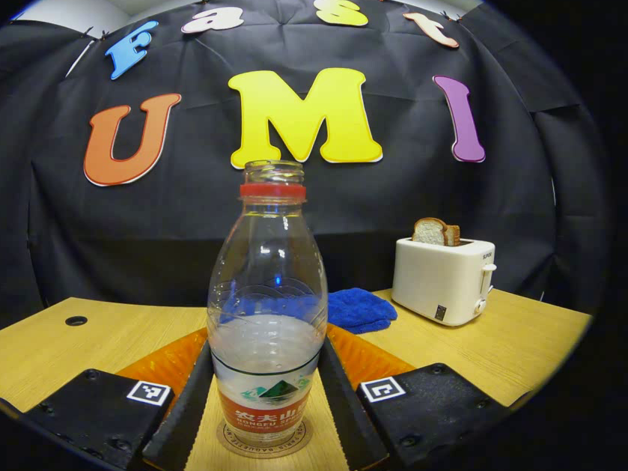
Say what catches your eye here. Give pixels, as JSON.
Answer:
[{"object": "clear water bottle", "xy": [266, 290]}, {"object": "round coaster", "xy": [233, 444]}]

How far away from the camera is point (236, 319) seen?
9.1cm

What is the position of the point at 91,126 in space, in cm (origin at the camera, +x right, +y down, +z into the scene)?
(-58.9, -34.5, 37.0)

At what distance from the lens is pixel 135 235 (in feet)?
1.347

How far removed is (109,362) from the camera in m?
0.196

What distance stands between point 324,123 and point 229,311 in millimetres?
497

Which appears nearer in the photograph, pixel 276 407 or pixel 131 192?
pixel 276 407

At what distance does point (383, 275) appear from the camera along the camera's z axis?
53.0cm

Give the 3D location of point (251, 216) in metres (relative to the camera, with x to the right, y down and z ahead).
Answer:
(-0.027, -0.009, 0.098)

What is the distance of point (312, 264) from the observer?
104 mm

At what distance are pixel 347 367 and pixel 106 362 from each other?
0.338 m

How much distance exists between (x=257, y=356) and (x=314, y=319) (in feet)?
0.103

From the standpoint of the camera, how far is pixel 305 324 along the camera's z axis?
0.099 meters

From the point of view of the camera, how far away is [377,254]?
51.4 centimetres

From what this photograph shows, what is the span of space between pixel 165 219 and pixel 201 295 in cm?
20.3

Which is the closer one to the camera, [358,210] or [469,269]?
[469,269]

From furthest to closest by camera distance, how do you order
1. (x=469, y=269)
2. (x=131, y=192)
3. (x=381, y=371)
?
(x=131, y=192), (x=469, y=269), (x=381, y=371)

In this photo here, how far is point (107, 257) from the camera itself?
0.403m
